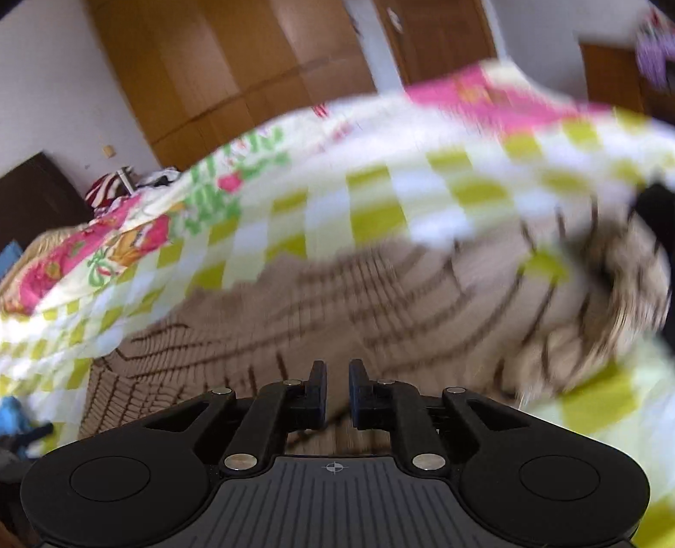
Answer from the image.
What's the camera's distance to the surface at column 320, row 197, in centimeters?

40.1 centimeters

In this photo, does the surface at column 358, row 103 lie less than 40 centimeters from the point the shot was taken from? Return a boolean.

false

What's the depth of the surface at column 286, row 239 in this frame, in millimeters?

367 millimeters

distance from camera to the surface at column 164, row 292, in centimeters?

39.3 centimeters

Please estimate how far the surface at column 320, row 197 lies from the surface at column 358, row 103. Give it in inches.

21.2 inches

